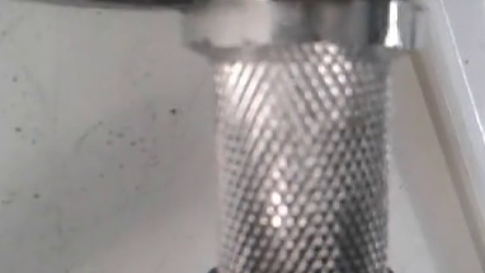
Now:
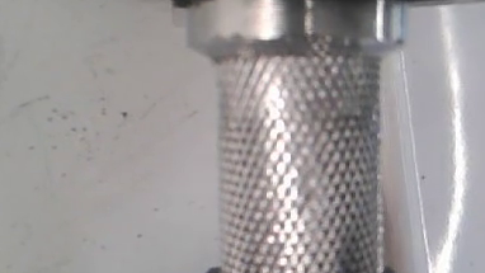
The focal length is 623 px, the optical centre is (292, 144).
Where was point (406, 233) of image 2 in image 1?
[459, 121]
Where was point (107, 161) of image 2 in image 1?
[171, 162]
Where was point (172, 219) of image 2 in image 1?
hidden
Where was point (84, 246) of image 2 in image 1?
[175, 244]
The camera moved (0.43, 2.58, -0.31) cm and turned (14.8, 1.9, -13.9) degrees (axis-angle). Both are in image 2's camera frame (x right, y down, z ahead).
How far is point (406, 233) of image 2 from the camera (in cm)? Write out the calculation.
Match in image 1: (459, 121)
Lens distortion: small
Corrected for the turn = (459, 121) rotated by (-14.8, -1.9, 13.9) degrees = (423, 322)
Disparity in y = 322 - 233 = 89 px
Pixels from centre = 322 - 144 = 178 px
Depth = (focal length * move down - pixels from centre * move ahead) / disparity = (623 * 2.58 - 178 * (-0.31)) / 89 = (1607.34 - (-55.18)) / 89 = 1662.52 / 89 = 18.7 cm
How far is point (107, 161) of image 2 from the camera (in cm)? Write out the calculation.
Match in image 1: (171, 162)
Lens distortion: small
Corrected for the turn = (171, 162) rotated by (-14.8, -1.9, 13.9) degrees = (124, 293)
Disparity in y = 293 - 161 = 132 px
Pixels from centre = 293 - 144 = 149 px
Depth = (focal length * move down - pixels from centre * move ahead) / disparity = (623 * 2.58 - 149 * (-0.31)) / 132 = (1607.34 - (-46.19)) / 132 = 1653.53 / 132 = 12.5 cm
